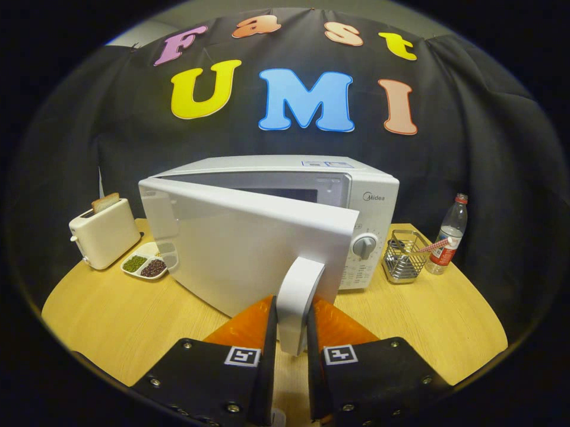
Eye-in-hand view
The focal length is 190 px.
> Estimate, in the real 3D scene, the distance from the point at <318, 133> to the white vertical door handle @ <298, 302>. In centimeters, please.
66.6
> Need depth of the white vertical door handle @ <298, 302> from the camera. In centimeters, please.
11.2
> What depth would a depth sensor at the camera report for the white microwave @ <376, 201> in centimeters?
24.2
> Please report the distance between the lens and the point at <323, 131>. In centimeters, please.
63.2
